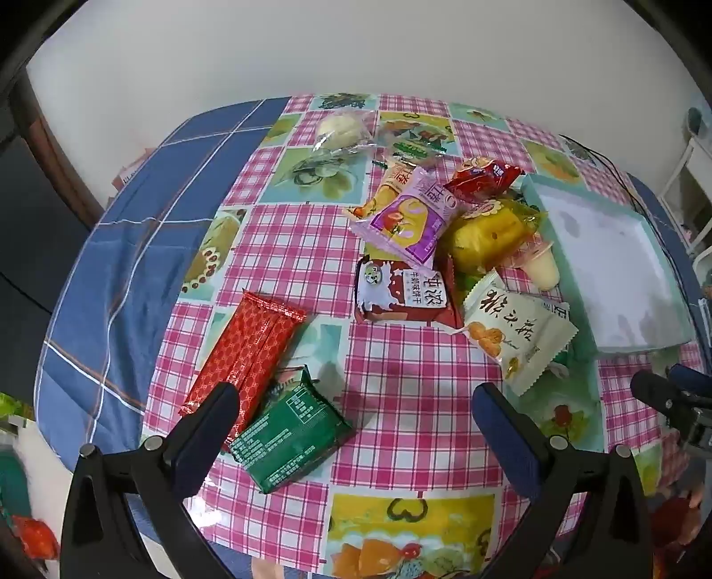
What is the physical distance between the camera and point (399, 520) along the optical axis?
0.14 meters

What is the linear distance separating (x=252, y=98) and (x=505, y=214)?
56.5 centimetres

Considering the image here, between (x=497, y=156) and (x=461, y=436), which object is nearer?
(x=461, y=436)

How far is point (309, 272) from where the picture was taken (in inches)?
9.12

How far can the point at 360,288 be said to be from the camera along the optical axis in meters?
0.20

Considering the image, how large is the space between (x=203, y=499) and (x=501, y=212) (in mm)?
332

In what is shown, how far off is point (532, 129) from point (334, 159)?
1.361 feet

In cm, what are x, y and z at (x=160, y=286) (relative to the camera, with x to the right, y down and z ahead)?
(-20.1, -2.0, 23.0)

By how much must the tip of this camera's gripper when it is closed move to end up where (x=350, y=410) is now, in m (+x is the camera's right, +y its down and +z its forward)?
(-0.003, 0.038, 0.049)

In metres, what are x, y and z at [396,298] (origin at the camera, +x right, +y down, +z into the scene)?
(0.029, -0.005, 0.190)

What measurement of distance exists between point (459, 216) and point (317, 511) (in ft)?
0.82

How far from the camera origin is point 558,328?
149 mm

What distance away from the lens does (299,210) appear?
26.5 cm

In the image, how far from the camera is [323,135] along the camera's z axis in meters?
0.28

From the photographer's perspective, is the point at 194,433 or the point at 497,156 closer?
the point at 194,433

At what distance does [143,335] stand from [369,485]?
238mm

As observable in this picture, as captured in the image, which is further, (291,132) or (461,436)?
(291,132)

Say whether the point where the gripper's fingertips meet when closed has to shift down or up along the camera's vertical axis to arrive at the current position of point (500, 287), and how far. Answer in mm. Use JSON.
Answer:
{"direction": "up", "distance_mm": 50}

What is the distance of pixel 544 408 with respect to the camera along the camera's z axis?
0.549 feet

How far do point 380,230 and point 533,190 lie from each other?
218 mm

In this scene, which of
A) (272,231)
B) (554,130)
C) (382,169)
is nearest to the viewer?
(272,231)

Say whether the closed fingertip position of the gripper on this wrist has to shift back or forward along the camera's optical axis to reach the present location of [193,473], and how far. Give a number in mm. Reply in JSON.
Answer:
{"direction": "back", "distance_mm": 69}

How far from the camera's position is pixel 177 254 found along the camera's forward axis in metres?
0.25

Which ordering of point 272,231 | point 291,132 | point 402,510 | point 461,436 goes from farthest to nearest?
point 291,132 → point 272,231 → point 461,436 → point 402,510

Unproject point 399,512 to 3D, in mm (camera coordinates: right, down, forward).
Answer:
(29, 136, 141)

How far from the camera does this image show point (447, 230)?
0.21 metres

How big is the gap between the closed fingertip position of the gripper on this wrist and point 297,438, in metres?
0.06
